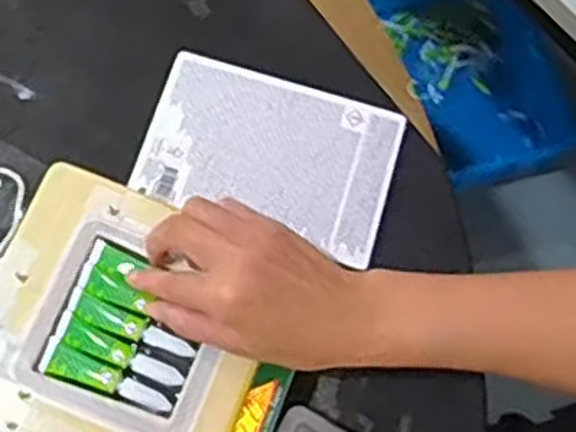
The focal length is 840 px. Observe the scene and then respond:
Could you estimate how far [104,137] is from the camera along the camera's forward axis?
574mm

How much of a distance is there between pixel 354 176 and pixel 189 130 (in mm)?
118

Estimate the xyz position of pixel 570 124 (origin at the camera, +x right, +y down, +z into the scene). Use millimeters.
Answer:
(462, -150, 1379)

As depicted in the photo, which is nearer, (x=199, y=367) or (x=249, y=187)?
(x=199, y=367)

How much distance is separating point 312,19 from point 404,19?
899 millimetres

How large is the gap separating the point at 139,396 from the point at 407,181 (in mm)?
230

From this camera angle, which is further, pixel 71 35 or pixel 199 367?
pixel 71 35

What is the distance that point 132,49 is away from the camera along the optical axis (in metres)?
0.60

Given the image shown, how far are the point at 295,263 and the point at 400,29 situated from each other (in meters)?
1.09

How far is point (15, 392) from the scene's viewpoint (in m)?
0.49

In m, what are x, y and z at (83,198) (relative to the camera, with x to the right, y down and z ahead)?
(-0.128, -0.011, 0.525)

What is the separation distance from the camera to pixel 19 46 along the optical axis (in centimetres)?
59.2

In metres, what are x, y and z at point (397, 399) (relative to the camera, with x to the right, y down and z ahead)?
(0.070, 0.116, 0.553)

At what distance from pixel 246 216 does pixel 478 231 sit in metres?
0.90

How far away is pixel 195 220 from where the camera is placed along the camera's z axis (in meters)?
0.47

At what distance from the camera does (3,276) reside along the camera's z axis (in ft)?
1.67

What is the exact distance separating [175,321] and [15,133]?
0.19 metres

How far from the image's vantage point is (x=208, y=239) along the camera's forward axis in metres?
0.47

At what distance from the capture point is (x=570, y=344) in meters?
0.45

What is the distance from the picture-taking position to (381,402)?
550mm
